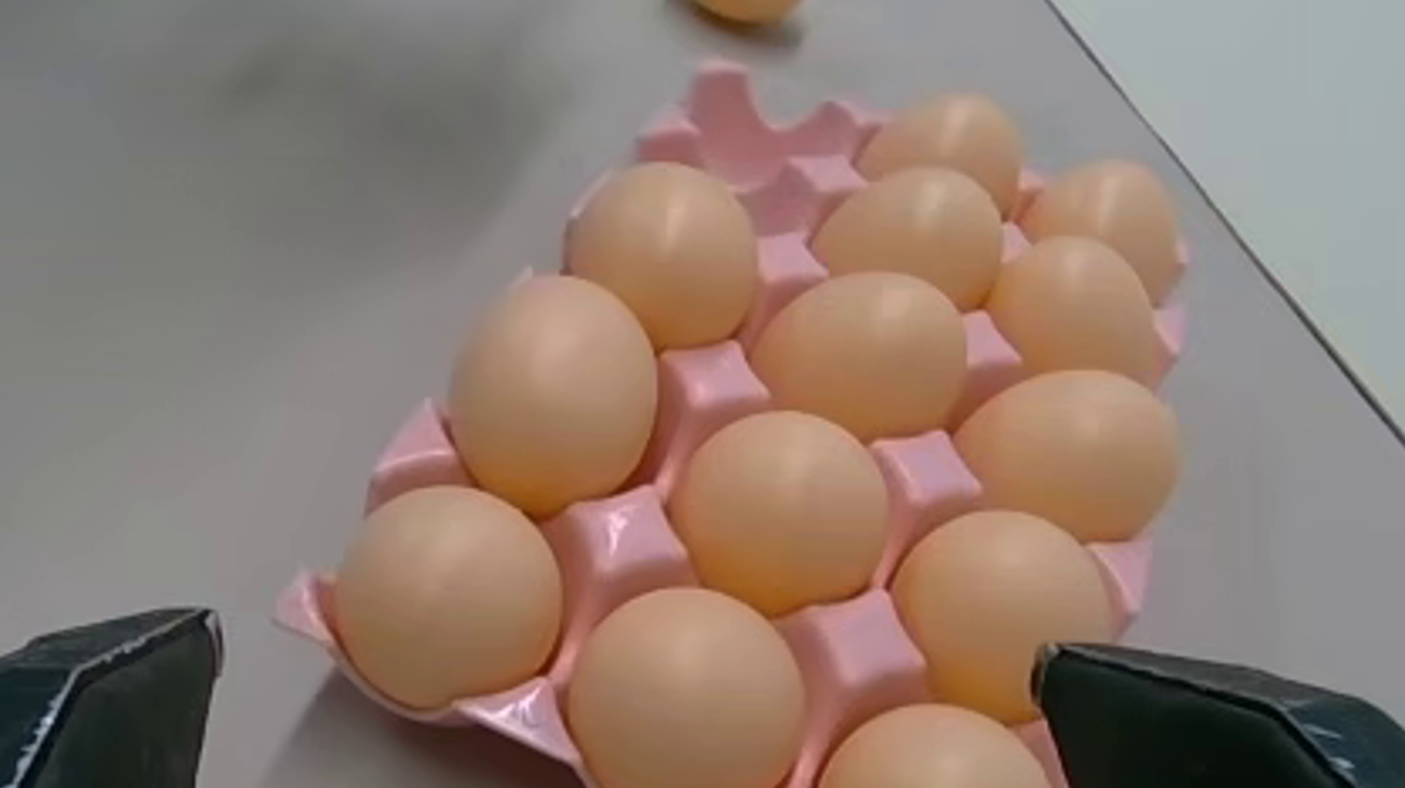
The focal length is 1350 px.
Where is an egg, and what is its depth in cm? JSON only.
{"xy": [682, 688], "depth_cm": 21.0}
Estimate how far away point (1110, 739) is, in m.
0.091
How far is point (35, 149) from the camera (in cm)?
34.1
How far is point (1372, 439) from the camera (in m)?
0.352
